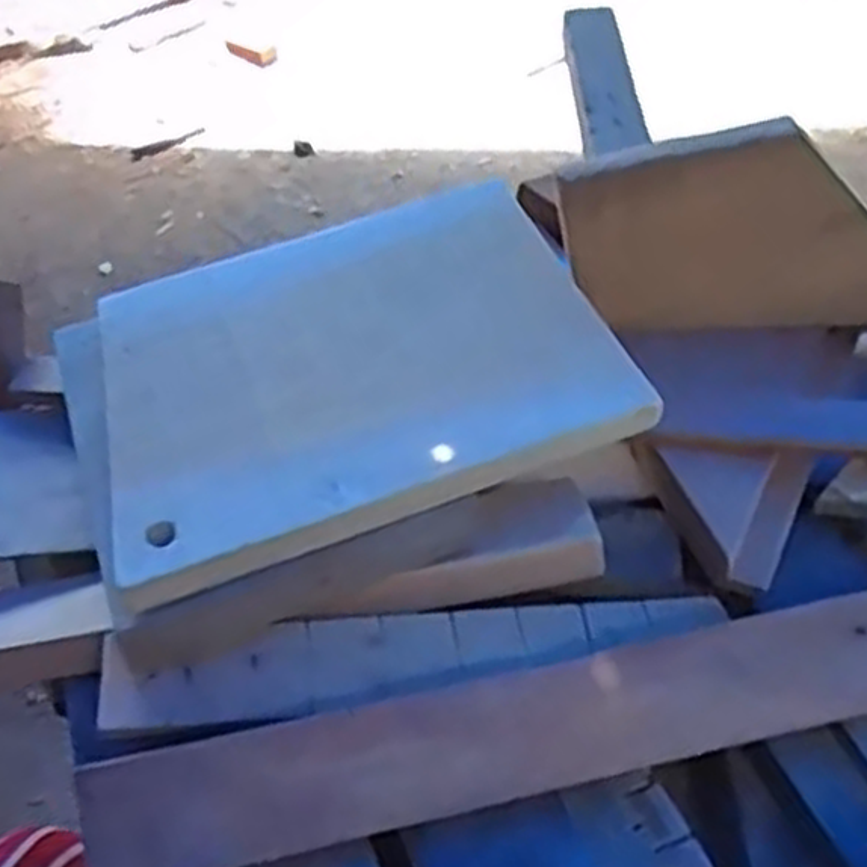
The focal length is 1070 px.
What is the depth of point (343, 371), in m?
0.50
